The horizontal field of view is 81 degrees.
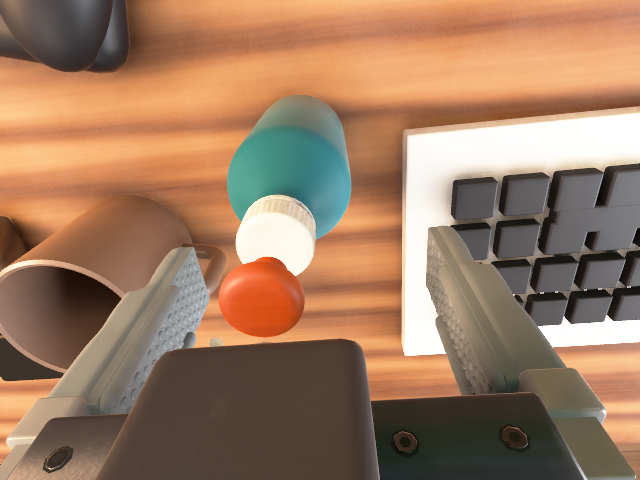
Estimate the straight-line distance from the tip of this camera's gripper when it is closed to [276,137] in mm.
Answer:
57

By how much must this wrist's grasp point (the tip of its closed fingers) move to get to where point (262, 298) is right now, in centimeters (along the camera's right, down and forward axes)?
(-1.2, 0.5, -5.8)

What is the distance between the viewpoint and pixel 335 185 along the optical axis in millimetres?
164

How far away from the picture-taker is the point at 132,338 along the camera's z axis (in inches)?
4.24

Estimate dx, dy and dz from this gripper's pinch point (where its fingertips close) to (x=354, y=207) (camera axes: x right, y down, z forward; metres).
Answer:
(0.030, -0.036, 0.128)

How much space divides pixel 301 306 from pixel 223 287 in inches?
0.85

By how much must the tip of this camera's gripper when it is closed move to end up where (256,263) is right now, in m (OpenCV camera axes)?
(-0.014, -0.004, -0.058)

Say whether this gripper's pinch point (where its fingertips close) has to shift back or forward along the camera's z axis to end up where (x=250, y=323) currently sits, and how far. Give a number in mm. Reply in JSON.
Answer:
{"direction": "back", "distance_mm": 54}

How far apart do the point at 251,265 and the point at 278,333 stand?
2.2cm

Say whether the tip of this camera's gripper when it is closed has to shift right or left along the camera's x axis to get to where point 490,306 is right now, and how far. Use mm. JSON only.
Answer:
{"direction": "right", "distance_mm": 50}

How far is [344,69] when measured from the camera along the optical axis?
0.783 feet

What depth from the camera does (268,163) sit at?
0.155 meters

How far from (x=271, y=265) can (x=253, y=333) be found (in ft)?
0.070

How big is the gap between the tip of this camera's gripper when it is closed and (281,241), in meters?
0.032

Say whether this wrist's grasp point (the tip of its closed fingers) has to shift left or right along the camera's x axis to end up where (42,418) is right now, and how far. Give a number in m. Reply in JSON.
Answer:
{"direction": "left", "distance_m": 0.059}

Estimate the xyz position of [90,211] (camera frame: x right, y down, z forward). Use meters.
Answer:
(-0.158, -0.020, 0.256)

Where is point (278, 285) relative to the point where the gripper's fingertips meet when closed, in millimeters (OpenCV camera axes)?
(-8, 1, -60)

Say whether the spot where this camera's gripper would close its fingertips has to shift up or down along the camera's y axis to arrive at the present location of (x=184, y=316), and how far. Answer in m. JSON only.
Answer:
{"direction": "down", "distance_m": 0.018}

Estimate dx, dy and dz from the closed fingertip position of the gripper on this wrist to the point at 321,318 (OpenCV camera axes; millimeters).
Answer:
(5, 61, 183)

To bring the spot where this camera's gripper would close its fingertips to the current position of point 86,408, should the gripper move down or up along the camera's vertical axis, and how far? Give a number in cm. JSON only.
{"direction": "down", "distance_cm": 3.0}
